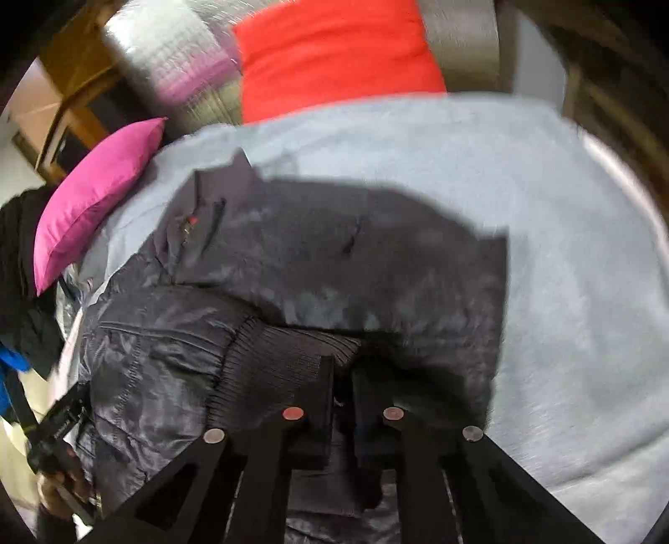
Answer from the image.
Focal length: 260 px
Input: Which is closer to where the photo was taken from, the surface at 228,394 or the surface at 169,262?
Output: The surface at 228,394, by the look of it.
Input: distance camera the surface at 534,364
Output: About 12.8 cm.
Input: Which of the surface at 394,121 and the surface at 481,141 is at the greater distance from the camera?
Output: The surface at 394,121, by depth.
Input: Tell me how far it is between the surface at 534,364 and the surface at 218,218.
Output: I get 30.5 cm.
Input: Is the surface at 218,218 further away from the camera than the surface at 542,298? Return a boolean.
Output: True
